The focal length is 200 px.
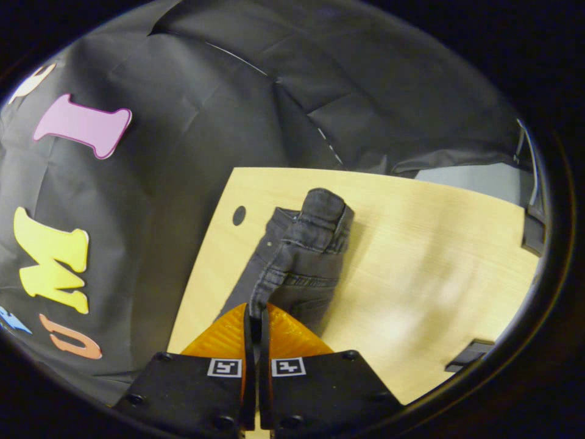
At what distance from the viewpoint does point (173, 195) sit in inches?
20.13

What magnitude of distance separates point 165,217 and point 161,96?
42.9 cm

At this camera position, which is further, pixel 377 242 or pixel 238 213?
pixel 238 213

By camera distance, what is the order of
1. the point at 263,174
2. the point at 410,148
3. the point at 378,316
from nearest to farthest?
the point at 378,316 → the point at 263,174 → the point at 410,148

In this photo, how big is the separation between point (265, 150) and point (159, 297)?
713mm

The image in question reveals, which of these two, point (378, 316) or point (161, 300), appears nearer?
point (378, 316)

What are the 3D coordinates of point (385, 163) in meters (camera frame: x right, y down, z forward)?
(0.473, -0.311, 0.875)

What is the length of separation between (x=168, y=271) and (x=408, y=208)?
2.236ft

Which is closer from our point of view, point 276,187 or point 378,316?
point 378,316

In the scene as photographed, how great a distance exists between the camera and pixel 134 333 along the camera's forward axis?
1.473 feet

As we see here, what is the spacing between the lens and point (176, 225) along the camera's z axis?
0.540 m

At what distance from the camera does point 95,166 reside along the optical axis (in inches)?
12.10

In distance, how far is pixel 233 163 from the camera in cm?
61.6

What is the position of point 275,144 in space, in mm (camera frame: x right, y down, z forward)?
(-53, -308, 668)

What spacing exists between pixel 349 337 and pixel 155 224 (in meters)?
0.585

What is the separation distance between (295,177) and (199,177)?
33.1 cm

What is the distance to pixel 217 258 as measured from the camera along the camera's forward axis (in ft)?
1.662

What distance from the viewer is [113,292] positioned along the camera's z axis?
0.397 m

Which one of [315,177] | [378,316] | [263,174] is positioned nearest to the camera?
[378,316]

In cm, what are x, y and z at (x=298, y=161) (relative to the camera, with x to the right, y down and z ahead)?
(3.0, -26.6, 77.3)

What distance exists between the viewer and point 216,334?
85 millimetres

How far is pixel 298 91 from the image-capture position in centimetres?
61.9

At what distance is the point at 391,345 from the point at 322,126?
2.890 ft
